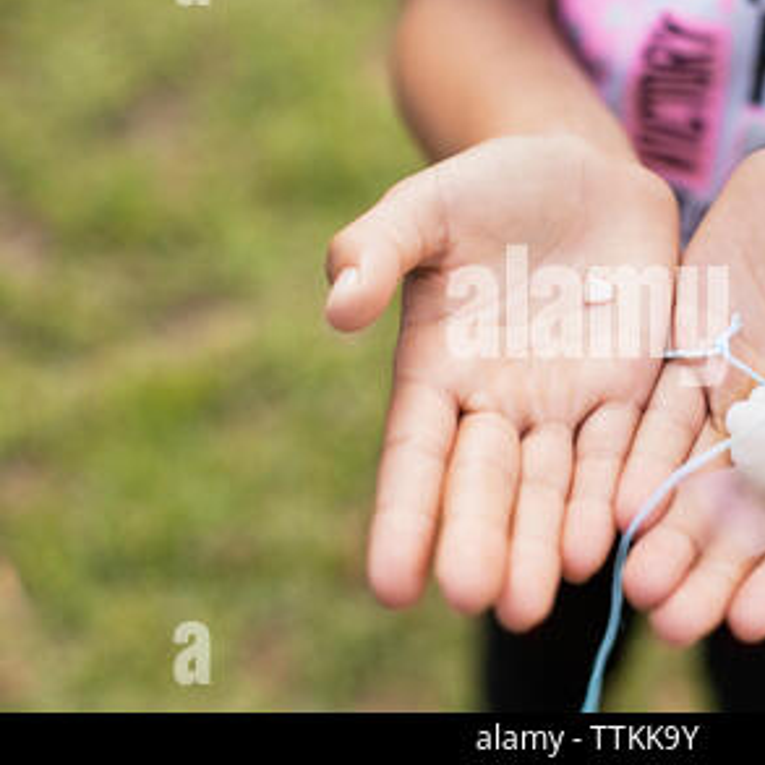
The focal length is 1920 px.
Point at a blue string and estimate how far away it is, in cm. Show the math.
Pixel: (646, 513)
Opposite edges: (583, 711), (734, 314)
Apparent span = √((734 − 583)² + (711 − 314)²) = 425 px
Actual span ≈ 12.7 cm
Distance = focal length × actual span ÷ apparent span = 1920 × 12.7 ÷ 425 = 57.4 cm
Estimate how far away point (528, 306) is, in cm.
58.6
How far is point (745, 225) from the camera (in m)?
0.591
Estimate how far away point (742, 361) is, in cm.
58.7
